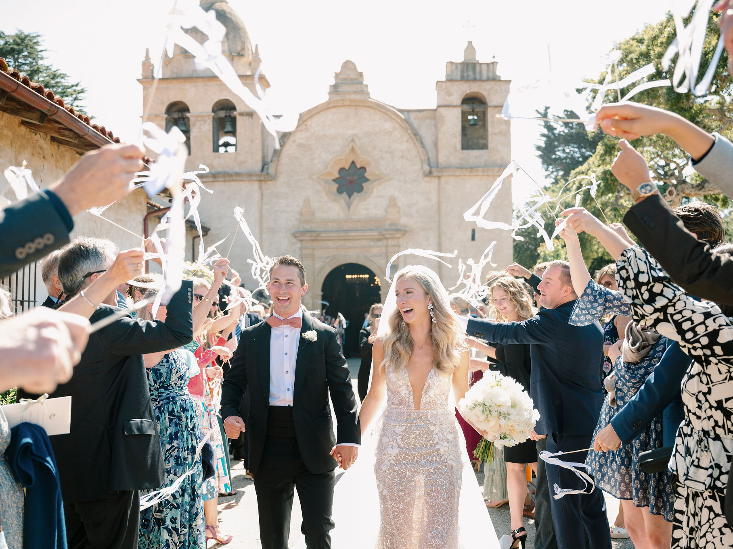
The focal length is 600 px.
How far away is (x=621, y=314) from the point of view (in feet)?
12.0

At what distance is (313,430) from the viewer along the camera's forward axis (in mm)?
4174

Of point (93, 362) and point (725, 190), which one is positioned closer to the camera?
point (725, 190)

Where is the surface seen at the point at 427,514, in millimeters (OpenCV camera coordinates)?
(393, 1554, 3915)

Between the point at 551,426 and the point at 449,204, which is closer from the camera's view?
the point at 551,426

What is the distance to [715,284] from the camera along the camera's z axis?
5.97 feet

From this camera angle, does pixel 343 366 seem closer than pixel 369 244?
Yes

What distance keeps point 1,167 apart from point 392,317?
6408mm

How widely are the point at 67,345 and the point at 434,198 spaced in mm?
23255

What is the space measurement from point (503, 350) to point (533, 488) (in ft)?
6.31

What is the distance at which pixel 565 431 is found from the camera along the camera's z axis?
4424 millimetres

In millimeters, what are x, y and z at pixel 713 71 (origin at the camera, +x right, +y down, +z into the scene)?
(1029, -602, 1803)

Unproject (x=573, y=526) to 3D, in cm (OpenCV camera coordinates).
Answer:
(143, 174, 419)

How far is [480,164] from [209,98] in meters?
10.9

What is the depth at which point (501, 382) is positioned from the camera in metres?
4.16

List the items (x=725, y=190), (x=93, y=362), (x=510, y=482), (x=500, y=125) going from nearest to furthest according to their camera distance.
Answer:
(x=725, y=190) < (x=93, y=362) < (x=510, y=482) < (x=500, y=125)

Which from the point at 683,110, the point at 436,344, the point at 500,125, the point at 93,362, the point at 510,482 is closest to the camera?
the point at 93,362

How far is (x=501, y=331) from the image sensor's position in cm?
436

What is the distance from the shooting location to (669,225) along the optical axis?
1.91m

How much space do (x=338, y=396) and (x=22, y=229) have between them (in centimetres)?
312

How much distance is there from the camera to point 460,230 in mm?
23650

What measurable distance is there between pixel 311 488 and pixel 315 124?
21.7 m

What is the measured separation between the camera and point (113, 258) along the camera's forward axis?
3.51 metres
